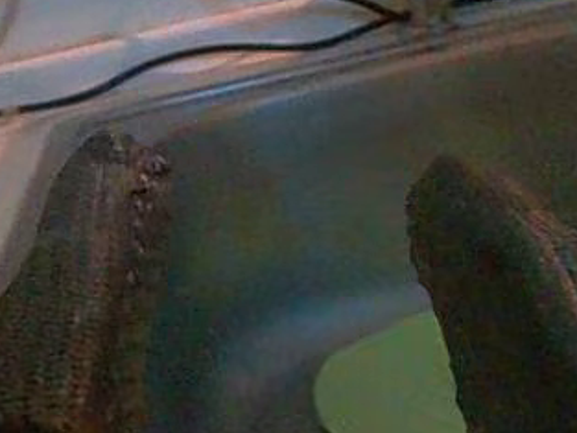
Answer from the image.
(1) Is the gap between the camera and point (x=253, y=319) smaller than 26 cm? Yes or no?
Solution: No
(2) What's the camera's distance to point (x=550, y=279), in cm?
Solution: 7.3 cm
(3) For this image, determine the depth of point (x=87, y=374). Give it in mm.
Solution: 62 mm
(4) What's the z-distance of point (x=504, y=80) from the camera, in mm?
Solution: 480 mm
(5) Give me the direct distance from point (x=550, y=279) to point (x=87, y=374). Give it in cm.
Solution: 4.3 cm
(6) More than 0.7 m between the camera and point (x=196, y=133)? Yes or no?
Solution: No
